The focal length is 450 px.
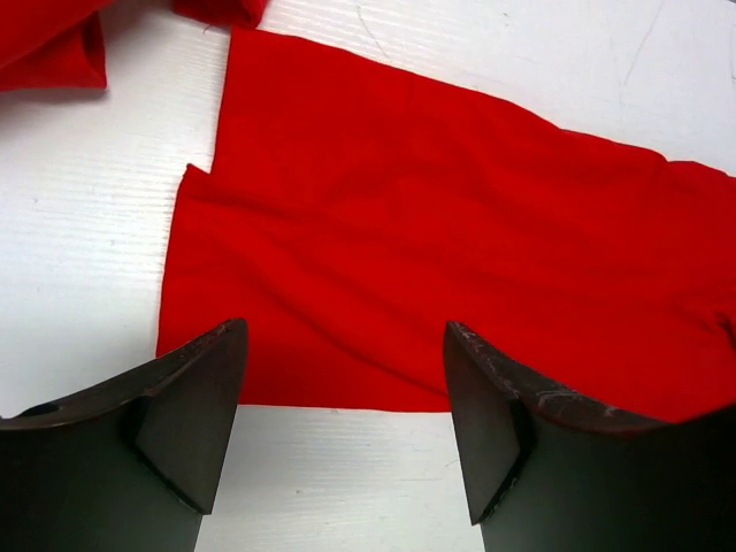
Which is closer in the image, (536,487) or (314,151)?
(536,487)

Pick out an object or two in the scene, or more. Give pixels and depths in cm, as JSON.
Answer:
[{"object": "bunched shirt", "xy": [46, 46], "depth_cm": 20.1}]

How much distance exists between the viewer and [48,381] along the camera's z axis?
0.757 ft

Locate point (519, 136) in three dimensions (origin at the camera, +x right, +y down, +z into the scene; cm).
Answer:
(11.0, -9.9, 31.0)

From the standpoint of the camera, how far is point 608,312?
32.7 cm

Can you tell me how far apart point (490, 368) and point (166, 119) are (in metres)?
0.232

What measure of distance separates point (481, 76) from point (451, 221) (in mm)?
106

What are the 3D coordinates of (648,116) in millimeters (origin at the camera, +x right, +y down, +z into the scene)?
(228, -129, 352)

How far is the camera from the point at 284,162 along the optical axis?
265mm

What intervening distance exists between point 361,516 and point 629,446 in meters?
0.264

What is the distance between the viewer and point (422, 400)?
0.286 meters

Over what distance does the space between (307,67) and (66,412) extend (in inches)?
9.63

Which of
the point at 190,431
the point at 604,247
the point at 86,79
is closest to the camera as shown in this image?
the point at 190,431

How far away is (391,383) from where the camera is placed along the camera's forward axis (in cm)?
28.1

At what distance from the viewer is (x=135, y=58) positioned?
247mm

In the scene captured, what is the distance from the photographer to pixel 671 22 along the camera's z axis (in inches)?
14.32

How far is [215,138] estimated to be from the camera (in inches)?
10.16
